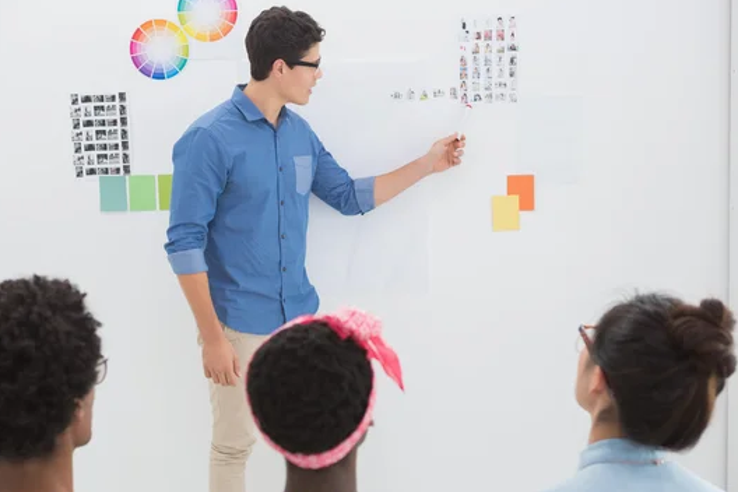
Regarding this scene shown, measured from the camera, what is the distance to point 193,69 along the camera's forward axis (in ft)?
8.39

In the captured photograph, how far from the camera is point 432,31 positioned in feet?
8.41

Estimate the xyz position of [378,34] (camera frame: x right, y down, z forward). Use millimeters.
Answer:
(27, -634, 2557)

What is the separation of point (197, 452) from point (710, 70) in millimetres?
1982

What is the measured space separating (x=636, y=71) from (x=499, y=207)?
587 mm

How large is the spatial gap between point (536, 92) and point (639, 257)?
610 mm

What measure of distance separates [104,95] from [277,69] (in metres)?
0.60

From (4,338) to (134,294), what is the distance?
1474mm

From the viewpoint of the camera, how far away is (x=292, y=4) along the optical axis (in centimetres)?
254

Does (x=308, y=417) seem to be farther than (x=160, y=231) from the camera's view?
No

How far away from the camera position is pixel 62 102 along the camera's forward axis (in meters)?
2.58

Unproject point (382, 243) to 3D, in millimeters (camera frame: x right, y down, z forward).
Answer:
(41, -6, 2639)

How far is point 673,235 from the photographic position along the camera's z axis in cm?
268

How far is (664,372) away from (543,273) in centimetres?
141

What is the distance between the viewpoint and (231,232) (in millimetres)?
2375

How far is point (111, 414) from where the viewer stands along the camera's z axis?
8.75 feet

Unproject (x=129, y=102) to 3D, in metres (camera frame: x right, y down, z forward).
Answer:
(-0.72, -0.43, 2.57)

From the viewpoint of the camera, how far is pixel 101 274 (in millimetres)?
2634

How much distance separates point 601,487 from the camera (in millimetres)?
1300

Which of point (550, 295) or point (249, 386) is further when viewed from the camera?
point (550, 295)
